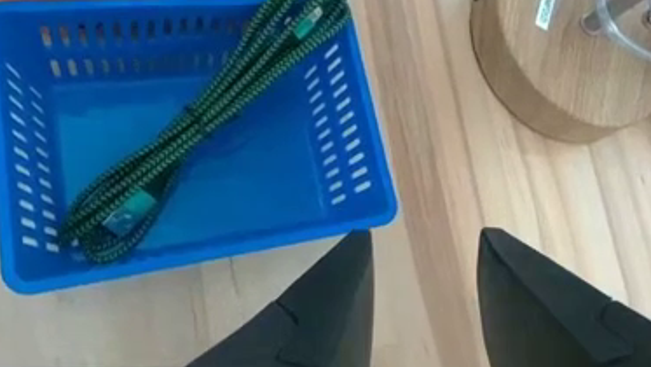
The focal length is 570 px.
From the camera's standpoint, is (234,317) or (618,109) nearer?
(234,317)

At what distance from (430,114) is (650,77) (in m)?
0.151

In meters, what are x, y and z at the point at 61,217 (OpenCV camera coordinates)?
(-0.116, 0.015, 0.263)

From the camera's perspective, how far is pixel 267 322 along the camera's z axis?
0.227 feet

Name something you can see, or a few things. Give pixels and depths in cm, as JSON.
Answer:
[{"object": "blue basket", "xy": [86, 114], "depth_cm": 28.1}]

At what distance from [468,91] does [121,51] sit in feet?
0.662

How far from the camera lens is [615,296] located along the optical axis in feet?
1.128

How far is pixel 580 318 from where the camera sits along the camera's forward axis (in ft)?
0.225

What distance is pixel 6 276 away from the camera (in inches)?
7.99

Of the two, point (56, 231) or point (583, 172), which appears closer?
point (56, 231)

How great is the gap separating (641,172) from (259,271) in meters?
0.271

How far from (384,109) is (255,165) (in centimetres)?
8.5

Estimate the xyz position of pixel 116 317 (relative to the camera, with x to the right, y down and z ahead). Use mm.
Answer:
(-93, 60, 266)

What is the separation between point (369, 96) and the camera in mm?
257

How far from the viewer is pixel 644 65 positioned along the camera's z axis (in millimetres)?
349

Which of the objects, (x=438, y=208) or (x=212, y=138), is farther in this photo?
(x=438, y=208)

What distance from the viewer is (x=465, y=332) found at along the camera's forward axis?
1.018ft

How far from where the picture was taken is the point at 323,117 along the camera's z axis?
291 millimetres
